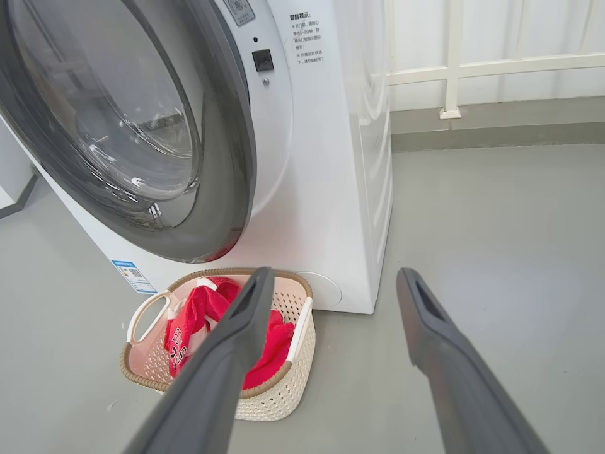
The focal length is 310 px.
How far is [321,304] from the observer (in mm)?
605

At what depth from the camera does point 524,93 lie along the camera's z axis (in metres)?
1.14

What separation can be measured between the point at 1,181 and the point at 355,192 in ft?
5.57

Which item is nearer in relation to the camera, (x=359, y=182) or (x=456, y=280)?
(x=359, y=182)

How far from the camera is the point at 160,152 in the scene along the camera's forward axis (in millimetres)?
527

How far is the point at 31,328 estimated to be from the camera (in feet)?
2.72

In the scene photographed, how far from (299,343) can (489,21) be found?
47.71 inches

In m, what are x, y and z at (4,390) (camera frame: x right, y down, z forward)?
(-0.649, 0.357, 0.685)

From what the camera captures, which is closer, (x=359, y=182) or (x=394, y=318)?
(x=359, y=182)

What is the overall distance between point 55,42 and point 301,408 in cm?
65.5

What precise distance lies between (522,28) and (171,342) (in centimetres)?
135.9

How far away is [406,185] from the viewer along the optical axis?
970 millimetres

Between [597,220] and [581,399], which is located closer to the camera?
[581,399]

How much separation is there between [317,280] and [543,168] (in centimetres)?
81.7

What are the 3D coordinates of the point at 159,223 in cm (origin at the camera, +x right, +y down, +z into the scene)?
(-22.3, -0.5, 50.0)

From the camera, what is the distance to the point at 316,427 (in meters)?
0.47

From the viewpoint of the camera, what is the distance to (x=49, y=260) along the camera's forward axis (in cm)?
108.5

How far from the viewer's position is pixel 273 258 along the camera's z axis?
1.846 ft

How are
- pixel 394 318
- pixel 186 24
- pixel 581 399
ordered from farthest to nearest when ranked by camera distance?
pixel 394 318 > pixel 581 399 > pixel 186 24

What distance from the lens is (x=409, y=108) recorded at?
1.24m

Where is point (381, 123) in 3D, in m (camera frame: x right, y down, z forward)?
(0.158, -0.207, 0.613)

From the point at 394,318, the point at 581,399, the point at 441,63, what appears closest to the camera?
the point at 581,399

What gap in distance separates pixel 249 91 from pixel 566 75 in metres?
1.30
